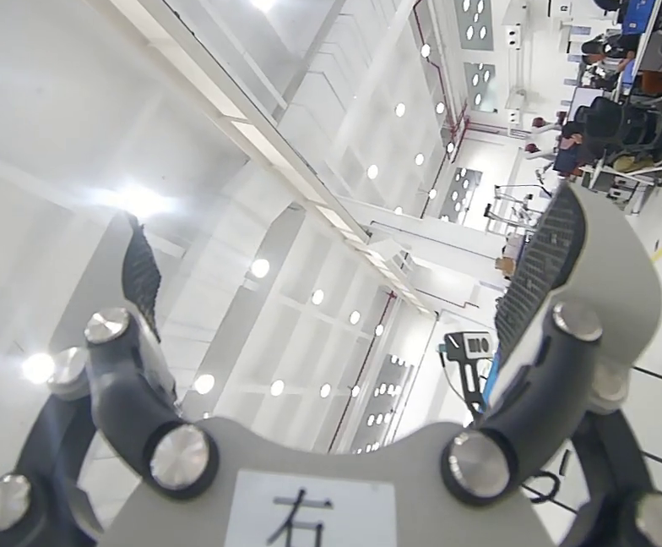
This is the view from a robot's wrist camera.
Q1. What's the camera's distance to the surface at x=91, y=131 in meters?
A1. The depth is 2.67 metres.

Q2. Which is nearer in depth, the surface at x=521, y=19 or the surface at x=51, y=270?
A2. The surface at x=51, y=270, by the look of it.

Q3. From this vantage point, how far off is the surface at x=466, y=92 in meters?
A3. Looks like 6.93 metres.

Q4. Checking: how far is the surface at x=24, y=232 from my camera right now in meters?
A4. The depth is 2.57 metres.

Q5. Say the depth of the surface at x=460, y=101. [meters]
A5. Around 6.98 metres.

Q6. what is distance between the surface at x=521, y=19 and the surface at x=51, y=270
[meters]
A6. 6.82 metres or so.

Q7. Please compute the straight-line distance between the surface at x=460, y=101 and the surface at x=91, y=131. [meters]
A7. Around 6.33 metres, point to point.

